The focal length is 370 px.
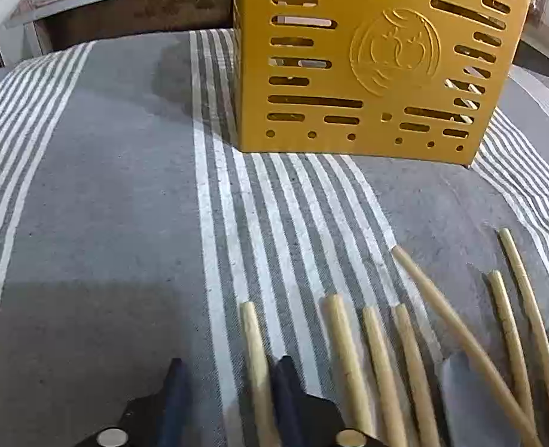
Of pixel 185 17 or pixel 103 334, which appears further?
pixel 185 17

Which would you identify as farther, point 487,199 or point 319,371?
point 487,199

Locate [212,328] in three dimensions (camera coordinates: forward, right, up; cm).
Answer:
(12.6, -2.2, -3.7)

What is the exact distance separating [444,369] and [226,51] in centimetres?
27.3

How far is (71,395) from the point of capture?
102mm

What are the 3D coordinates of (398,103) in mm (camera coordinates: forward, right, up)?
(184, 67, 65)

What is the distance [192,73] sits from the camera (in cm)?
25.4

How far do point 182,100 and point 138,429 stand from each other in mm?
202

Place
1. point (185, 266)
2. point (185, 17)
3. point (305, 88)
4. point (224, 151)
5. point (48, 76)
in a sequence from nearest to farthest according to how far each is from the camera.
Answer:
point (185, 266) → point (305, 88) → point (224, 151) → point (48, 76) → point (185, 17)

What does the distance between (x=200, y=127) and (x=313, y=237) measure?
0.099 m

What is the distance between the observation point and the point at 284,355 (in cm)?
11.8

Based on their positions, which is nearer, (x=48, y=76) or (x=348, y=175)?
(x=348, y=175)

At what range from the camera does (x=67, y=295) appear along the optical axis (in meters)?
0.127

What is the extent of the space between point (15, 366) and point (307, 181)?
154mm

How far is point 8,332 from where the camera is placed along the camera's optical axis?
0.369 ft

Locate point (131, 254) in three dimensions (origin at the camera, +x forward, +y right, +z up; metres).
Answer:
(0.144, -0.059, -0.012)

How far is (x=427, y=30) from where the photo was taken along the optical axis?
0.152 meters

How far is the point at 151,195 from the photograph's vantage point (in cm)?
16.8

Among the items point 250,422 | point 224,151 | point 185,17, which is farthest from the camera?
point 185,17

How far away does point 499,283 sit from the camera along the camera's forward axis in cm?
14.5

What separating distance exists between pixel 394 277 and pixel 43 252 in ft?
0.499

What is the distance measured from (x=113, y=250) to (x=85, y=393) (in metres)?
0.062

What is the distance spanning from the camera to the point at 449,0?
0.140m
